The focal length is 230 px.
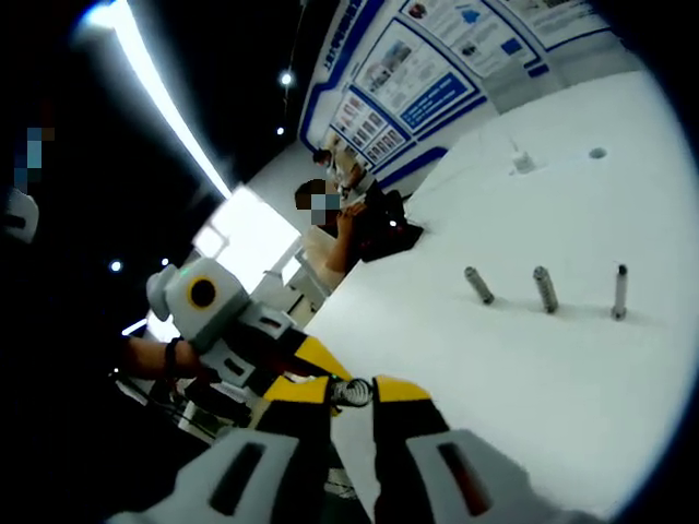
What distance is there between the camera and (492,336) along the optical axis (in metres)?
0.208

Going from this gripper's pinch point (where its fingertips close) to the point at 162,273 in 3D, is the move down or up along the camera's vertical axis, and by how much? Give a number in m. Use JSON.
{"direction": "up", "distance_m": 0.059}

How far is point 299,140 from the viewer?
167.69 inches

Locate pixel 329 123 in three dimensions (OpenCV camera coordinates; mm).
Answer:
(-392, -2405, 3188)

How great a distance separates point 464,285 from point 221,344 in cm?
30.6

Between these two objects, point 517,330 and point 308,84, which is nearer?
point 517,330

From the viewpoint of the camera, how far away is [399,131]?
8.162 feet

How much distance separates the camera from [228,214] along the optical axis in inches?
153.90

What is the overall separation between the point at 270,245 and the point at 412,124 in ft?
10.643

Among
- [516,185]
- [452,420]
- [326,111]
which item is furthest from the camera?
[326,111]

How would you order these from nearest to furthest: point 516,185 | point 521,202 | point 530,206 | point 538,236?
point 538,236 < point 530,206 < point 521,202 < point 516,185

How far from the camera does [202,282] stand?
153 mm

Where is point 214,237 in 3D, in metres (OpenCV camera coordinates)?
(-2.693, -0.648, 3.846)

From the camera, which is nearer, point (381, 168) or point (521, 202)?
point (521, 202)

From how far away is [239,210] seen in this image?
3.970m

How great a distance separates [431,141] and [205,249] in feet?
13.917

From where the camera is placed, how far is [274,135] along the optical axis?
3.985 m

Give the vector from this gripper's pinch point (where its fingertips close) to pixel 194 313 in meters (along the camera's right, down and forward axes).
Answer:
(-0.131, -0.027, 0.024)

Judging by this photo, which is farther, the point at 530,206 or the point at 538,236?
the point at 530,206

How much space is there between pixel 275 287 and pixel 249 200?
5.926ft

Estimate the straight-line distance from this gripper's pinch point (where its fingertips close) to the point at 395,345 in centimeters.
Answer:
21.9

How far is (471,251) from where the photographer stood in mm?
336

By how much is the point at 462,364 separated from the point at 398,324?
0.507 ft

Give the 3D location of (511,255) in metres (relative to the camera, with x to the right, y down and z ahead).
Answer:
(0.213, -0.020, 0.255)

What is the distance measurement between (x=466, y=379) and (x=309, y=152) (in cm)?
503.0

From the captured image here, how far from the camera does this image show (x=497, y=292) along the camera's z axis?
0.793 feet

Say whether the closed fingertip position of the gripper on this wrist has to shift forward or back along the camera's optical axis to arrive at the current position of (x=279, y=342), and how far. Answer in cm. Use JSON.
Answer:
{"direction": "forward", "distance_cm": 3.5}
